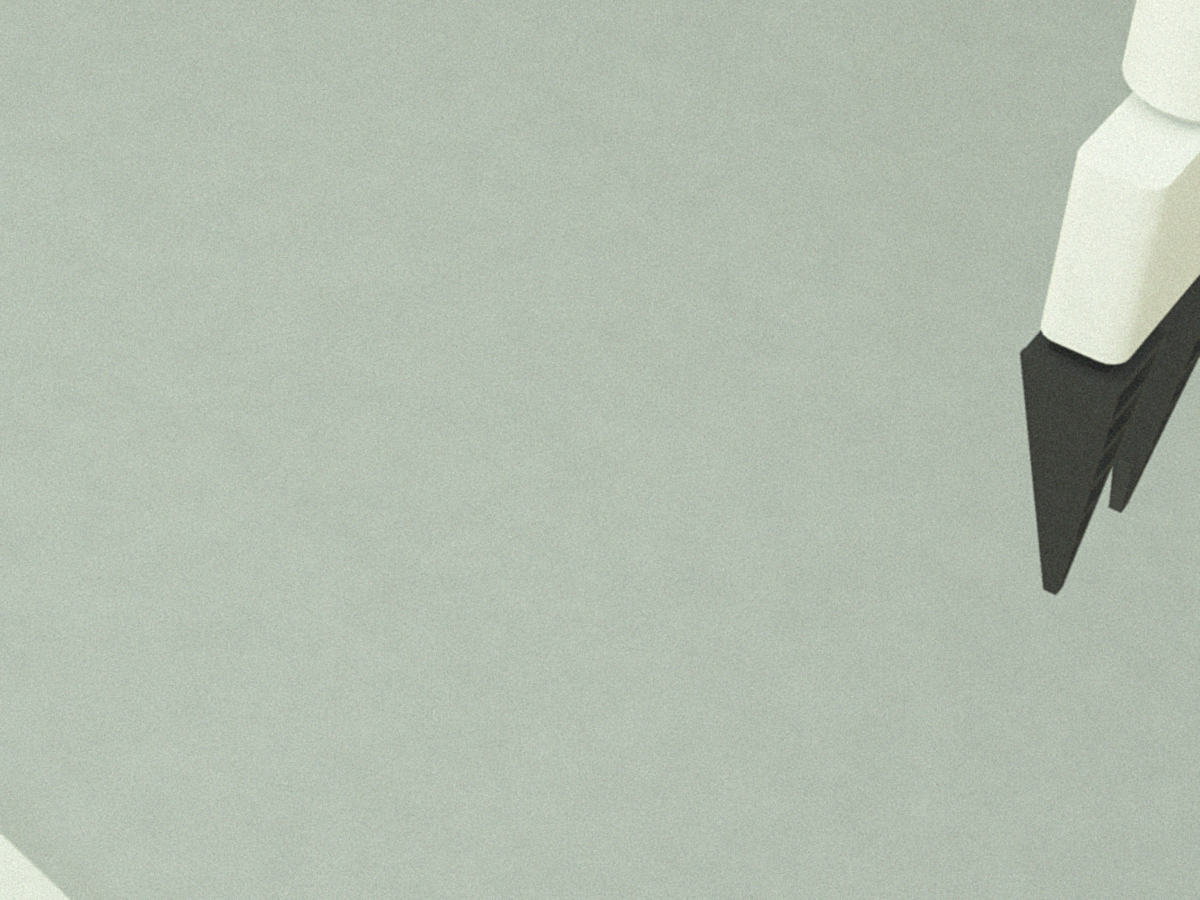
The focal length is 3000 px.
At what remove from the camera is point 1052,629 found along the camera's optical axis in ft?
8.826

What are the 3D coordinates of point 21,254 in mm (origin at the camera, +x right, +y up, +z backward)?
(-549, 185, -2848)

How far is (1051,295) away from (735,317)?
215.3 centimetres

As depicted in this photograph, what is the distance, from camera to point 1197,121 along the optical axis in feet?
2.616

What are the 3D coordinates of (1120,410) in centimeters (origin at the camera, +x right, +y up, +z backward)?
(14.5, 1.1, -83.6)

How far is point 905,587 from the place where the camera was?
2700 millimetres

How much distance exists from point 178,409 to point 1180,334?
1908mm

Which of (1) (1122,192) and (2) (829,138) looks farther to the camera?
(2) (829,138)

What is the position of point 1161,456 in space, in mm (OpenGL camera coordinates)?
(544, -6, -2912)

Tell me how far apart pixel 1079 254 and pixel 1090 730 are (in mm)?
1845

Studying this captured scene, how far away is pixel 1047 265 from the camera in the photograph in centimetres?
312.8

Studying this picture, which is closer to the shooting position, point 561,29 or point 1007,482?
point 1007,482

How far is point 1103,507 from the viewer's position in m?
2.836

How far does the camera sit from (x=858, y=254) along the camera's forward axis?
308.4cm

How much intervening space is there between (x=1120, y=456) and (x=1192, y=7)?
191 mm

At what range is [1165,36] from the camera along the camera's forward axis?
787 millimetres

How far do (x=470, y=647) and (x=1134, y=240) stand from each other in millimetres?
1788

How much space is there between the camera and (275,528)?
2.616 m

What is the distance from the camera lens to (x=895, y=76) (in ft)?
11.028

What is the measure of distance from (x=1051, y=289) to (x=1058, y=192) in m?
2.463

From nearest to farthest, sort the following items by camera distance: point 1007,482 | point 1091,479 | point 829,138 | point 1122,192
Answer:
1. point 1122,192
2. point 1091,479
3. point 1007,482
4. point 829,138

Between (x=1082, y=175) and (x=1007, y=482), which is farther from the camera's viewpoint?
(x=1007, y=482)

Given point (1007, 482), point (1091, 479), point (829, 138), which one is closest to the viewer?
point (1091, 479)
